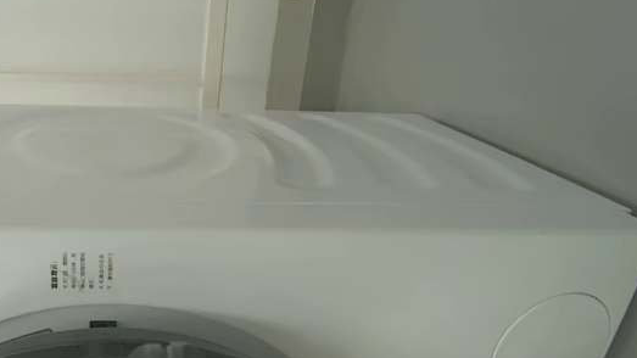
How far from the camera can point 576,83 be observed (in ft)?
2.129

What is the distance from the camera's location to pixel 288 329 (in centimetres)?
43.6

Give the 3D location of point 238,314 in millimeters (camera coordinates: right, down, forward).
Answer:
(-54, 95, 419)

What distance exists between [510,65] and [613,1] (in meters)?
0.133

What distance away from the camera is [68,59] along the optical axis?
1038 mm

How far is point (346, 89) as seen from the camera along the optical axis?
1127mm

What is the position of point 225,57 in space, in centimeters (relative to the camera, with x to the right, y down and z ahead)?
(-17.2, -22.5, 114.5)

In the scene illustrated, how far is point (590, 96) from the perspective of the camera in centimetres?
63.1

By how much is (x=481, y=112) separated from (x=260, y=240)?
1.417ft

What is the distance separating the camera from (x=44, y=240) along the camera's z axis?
1.204 ft

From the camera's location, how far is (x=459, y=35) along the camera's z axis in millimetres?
830

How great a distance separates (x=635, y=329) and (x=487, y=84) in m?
0.315

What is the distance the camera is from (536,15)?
70.4cm

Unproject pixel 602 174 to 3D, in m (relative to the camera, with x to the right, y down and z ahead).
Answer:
(0.239, 0.000, 0.609)

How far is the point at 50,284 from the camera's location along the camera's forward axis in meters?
0.377
